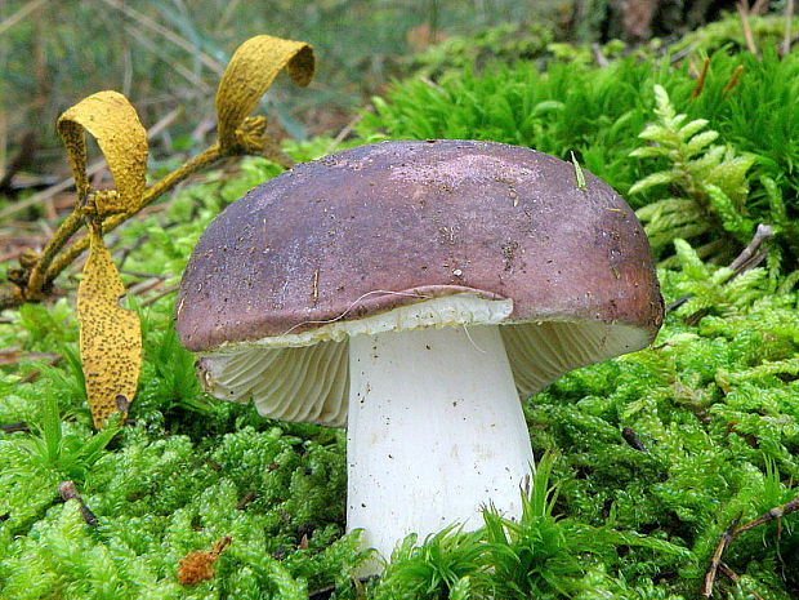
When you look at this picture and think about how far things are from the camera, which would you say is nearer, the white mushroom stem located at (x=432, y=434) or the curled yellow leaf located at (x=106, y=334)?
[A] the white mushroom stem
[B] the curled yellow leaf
[A] the white mushroom stem
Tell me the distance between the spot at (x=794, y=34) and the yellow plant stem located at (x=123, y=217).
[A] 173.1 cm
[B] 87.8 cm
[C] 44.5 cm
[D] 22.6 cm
[D] 22.6 cm
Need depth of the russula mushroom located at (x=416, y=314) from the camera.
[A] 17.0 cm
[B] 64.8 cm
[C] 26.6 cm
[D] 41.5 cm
[A] 17.0 cm
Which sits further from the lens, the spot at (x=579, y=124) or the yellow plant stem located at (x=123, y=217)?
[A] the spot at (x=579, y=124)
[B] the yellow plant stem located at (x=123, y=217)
[A] the spot at (x=579, y=124)
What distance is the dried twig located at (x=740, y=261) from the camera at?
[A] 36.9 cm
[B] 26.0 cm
[B] 26.0 cm
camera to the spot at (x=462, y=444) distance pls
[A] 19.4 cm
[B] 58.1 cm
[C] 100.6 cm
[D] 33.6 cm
[A] 19.4 cm
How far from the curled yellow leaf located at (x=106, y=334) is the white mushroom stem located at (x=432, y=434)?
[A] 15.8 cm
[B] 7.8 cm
[B] 7.8 cm
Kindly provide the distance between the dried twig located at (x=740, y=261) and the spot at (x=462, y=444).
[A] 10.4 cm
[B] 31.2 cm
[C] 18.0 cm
[A] 10.4 cm
